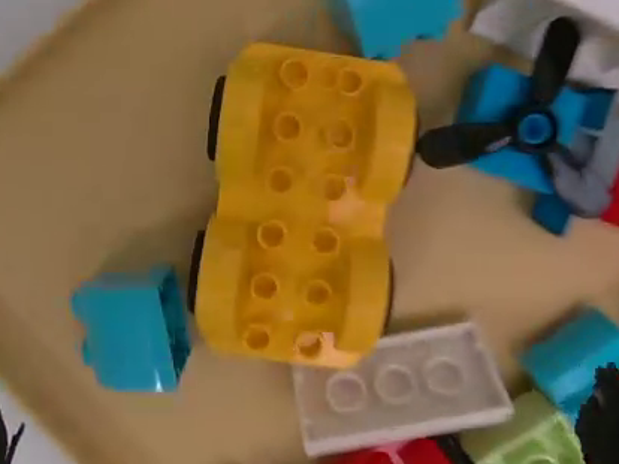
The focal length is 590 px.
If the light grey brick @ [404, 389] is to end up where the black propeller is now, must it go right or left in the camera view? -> Right.
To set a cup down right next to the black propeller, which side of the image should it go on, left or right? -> Right.
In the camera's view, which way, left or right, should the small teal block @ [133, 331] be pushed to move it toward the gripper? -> Right.
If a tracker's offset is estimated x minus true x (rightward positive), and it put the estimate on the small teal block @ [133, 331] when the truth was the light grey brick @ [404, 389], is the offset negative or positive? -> Negative.
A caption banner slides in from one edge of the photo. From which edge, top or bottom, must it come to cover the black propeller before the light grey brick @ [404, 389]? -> Top.
